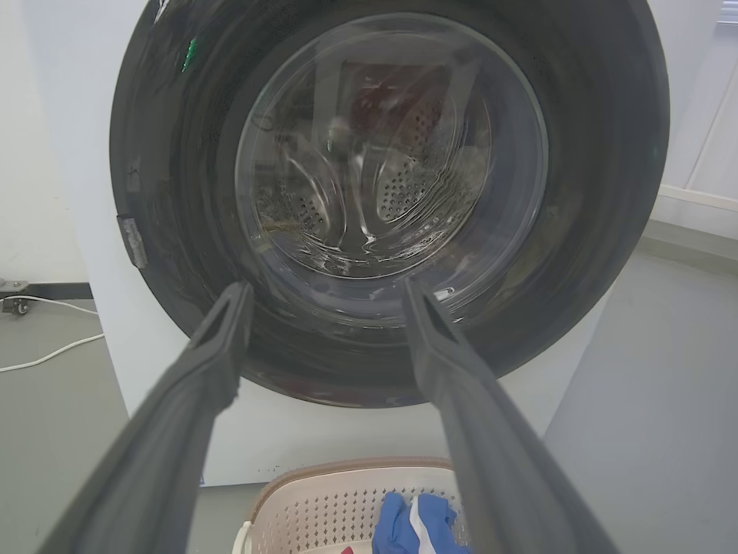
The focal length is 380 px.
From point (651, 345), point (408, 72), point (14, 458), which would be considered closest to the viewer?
point (408, 72)

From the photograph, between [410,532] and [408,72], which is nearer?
[408,72]

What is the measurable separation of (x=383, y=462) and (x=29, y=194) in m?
0.977

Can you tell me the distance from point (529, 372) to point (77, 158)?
57.4 centimetres

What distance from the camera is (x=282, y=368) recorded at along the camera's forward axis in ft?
1.330

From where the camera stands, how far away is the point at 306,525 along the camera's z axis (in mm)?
482

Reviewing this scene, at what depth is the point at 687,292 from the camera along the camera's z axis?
4.124ft

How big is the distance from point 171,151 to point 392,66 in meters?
0.203

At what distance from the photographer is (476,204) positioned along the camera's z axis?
435 millimetres

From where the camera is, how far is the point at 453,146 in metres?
0.396

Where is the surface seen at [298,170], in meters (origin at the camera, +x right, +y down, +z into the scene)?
(-0.073, -0.109, 0.379)

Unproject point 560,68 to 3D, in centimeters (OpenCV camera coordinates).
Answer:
(15.7, -17.2, 31.3)

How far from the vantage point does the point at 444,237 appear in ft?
1.490

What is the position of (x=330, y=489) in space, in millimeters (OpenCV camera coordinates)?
(-50, 269, 481)

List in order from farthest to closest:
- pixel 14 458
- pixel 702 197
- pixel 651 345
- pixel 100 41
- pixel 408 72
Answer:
pixel 702 197 → pixel 651 345 → pixel 14 458 → pixel 408 72 → pixel 100 41

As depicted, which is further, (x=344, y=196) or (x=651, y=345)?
(x=651, y=345)

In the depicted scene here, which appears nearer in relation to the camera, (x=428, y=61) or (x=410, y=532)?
(x=428, y=61)

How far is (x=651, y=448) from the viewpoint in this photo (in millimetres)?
725

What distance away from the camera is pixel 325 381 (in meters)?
0.425

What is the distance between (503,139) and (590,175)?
0.285ft

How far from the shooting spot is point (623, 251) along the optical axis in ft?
1.268

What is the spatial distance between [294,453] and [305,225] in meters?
0.333

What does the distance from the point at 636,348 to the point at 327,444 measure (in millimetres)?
857
